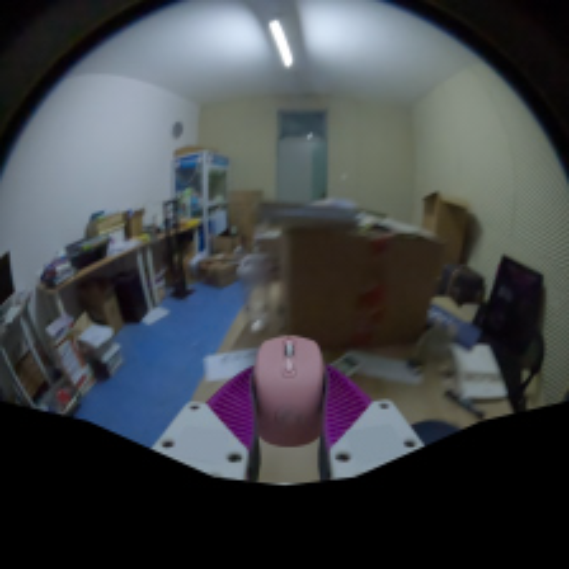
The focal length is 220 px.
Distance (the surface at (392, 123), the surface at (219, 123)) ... 3.22 m
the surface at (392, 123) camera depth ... 2.78 m
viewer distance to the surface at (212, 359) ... 0.53 m
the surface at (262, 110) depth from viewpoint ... 3.12 m
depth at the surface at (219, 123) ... 3.31 m
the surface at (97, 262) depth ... 1.38 m
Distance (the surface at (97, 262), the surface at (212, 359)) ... 1.70 m
